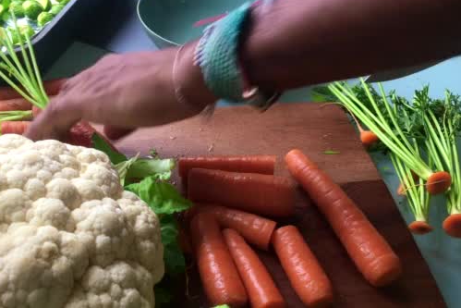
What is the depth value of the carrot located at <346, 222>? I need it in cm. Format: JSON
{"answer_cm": 63.8}

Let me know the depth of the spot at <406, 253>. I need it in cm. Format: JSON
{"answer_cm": 63.2}

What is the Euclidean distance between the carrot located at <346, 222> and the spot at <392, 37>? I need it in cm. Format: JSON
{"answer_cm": 19.9}

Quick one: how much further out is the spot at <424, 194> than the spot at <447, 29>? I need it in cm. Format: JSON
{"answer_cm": 20.7}

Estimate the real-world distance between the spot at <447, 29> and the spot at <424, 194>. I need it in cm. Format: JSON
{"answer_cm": 23.8}

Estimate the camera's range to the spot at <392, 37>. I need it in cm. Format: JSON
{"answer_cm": 48.3}

